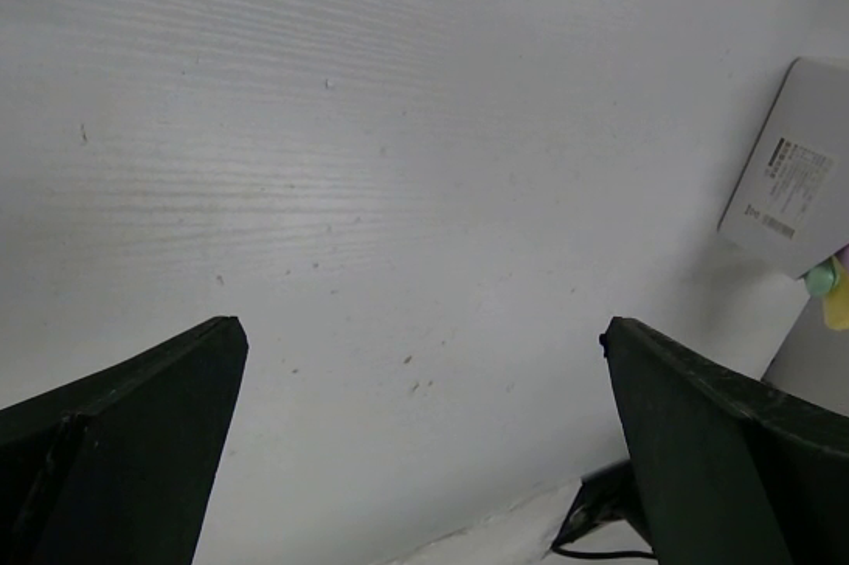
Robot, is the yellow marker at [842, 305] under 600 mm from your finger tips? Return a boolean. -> true
